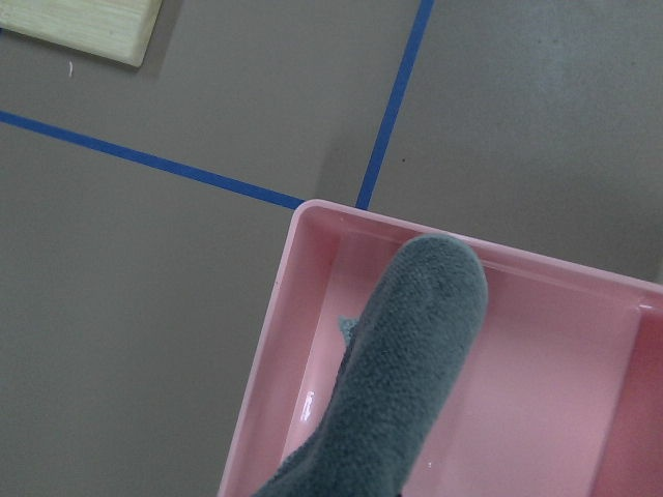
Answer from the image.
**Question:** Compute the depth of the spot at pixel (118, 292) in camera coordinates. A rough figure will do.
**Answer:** ~0.43 m

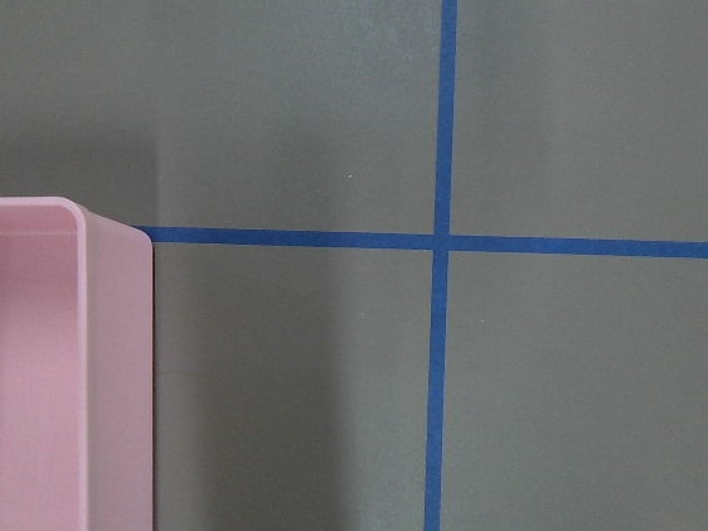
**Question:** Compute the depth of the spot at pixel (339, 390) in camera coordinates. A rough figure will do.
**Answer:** ~0.38 m

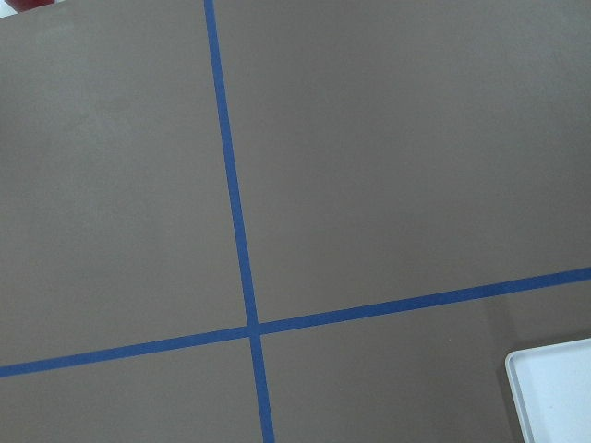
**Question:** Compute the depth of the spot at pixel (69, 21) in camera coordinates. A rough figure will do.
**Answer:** ~0.48 m

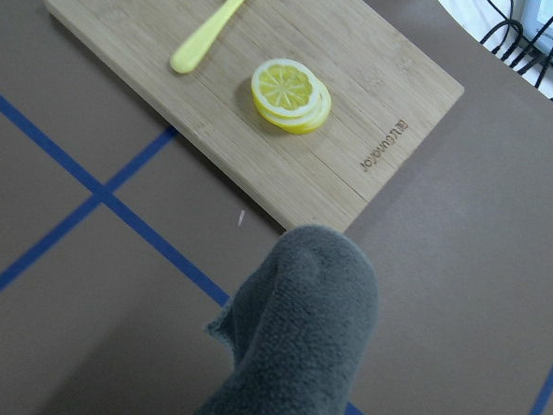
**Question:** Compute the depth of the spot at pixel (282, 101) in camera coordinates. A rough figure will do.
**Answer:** ~0.37 m

